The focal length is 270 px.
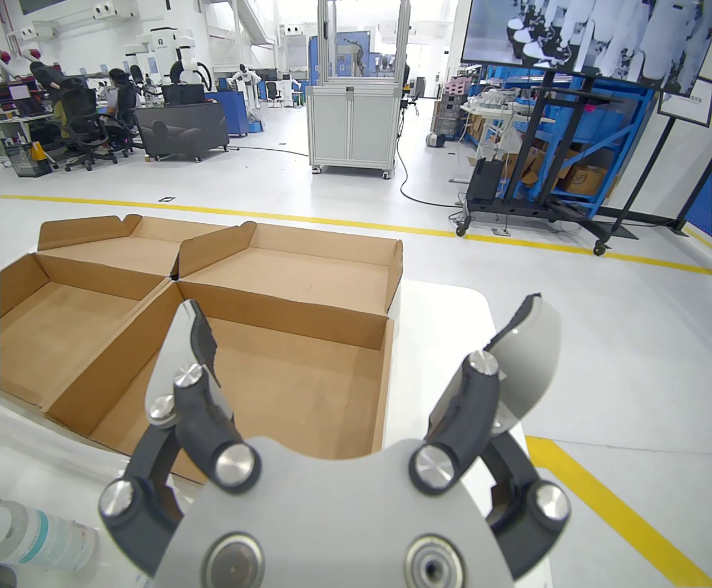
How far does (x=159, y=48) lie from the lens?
118.64 inches

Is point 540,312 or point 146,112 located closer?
point 540,312

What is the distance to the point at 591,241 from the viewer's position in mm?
1727

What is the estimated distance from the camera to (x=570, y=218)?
5.480 feet

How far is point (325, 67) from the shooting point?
7.345ft

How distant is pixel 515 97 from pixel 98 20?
6.095 metres

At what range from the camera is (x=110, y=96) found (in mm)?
3271

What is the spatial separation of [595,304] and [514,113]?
3.851 feet

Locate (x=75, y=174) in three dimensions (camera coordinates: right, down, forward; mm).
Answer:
(-3391, -1413, 3176)

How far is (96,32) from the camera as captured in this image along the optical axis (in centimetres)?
370.2

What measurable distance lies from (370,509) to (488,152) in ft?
6.976

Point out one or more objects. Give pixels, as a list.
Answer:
- clear bottle (39, 537)

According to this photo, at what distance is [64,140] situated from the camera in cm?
312.0

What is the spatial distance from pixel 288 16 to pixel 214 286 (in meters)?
6.057

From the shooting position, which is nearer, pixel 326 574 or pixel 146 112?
pixel 326 574

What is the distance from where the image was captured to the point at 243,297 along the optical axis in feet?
1.253

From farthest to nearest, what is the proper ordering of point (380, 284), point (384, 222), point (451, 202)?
point (451, 202), point (384, 222), point (380, 284)

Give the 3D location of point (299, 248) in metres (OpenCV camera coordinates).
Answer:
(-0.094, -0.077, 0.557)
